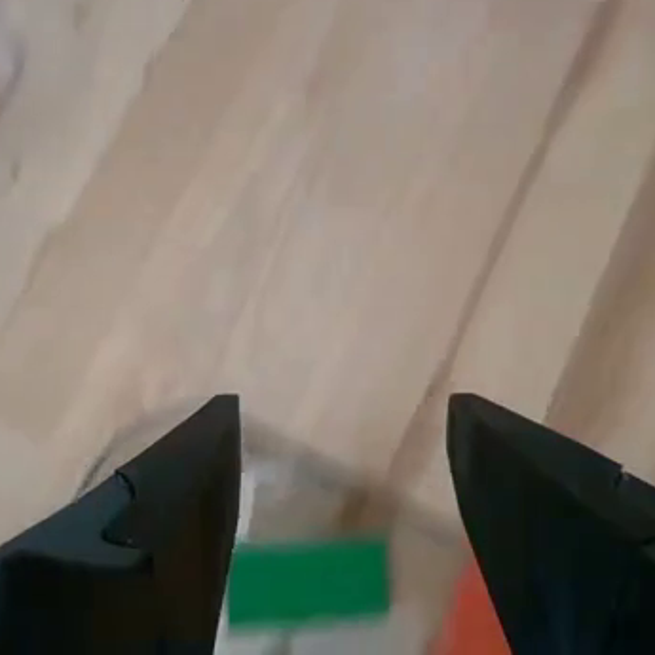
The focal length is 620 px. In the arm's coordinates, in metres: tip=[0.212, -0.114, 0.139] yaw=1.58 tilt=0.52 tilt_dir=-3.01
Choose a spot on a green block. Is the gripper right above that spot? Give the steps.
Green block: at (302, 585)
Going straight down, the gripper lands at: (332, 426)
Error right in the picture: about -0.013 m
Error up in the picture: about -0.060 m
Picture right, in the arm's axes = (cos(yaw), sin(yaw)) = (cos(1.58), sin(1.58)) = (-0.009, 1.000)
Picture up, in the arm's axes = (-sin(yaw), cos(yaw)) = (-1.000, -0.009)
Move = error right * picture right + error up * picture up = -0.013 * (-0.009, 1.000) + (-0.060) * (-1.000, -0.009) = (0.060, -0.012) m
Target = tip + move = (0.212, -0.114) + (0.060, -0.012) = (0.272, -0.126) m
Length of the move = sqrt(0.060^2 + (-0.012)^2) = 0.061 m
Lined up (within 0.02 m)? 0.061 >= 0.02, so no
